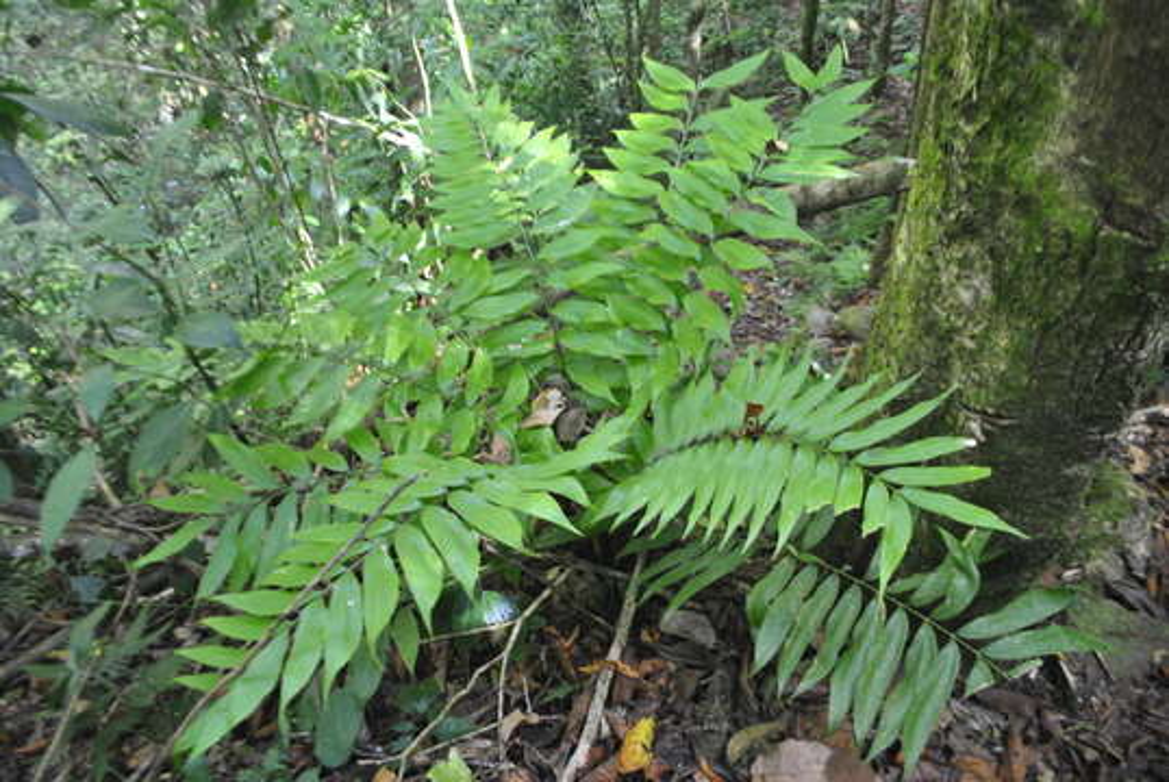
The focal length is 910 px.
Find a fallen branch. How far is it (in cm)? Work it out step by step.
Pixel: (850, 187)
Edges: (794, 203), (911, 168)
Apparent span = sqrt((911 - 794)^2 + (203 - 168)^2) = 122 px
Physical span ≈ 37.5 cm
Depth = focal length * physical span / apparent span = 910 * 37.5 / 122 = 279.7 cm
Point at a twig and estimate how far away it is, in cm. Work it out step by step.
Pixel: (222, 85)
Edges: (57, 55), (396, 120)
Apparent span = sqrt((396 - 57)^2 + (120 - 55)^2) = 345 px
Physical span ≈ 77.1 cm
Depth = focal length * physical span / apparent span = 910 * 77.1 / 345 = 203.4 cm
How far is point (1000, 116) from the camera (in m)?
1.672
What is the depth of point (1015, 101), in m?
1.644
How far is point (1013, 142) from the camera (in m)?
1.664
